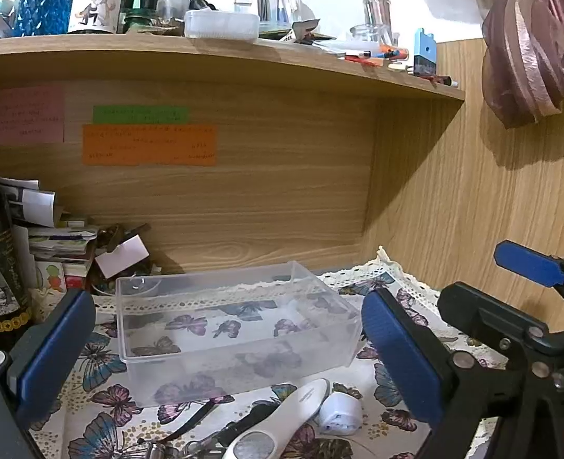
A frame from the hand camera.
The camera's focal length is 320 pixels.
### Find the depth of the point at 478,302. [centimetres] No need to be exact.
about 11 centimetres

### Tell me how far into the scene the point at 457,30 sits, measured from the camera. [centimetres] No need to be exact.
about 42 centimetres

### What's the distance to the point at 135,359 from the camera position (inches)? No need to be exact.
about 9 inches

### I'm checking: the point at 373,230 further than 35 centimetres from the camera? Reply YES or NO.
YES

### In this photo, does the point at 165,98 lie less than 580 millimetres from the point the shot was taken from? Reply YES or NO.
YES

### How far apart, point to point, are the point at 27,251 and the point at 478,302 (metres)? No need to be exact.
about 0.41 metres

